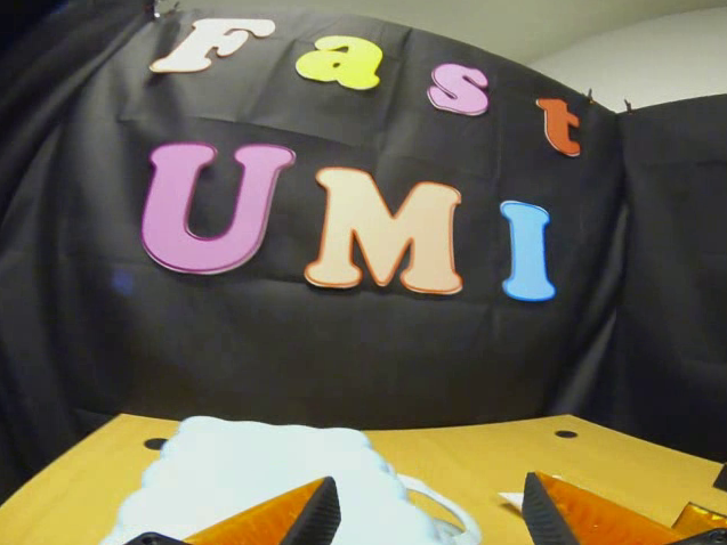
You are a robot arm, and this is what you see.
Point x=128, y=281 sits 66.8 centimetres from the camera.
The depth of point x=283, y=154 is 75.4 centimetres.
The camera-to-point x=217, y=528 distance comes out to 8.1 centimetres.
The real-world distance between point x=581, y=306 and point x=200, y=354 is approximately 96.7 centimetres.
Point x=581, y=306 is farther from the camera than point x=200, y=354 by 19.0 centimetres.
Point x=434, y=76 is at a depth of 86.9 centimetres.
